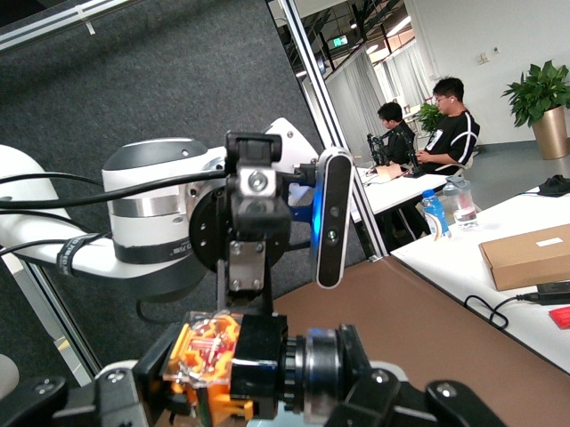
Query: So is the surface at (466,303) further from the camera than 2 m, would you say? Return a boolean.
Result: False
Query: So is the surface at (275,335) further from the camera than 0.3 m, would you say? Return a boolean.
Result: False
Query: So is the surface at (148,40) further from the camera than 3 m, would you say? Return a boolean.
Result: False
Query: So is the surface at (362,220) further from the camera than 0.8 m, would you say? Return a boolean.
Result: True
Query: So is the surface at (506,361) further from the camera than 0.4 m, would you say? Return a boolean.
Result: True
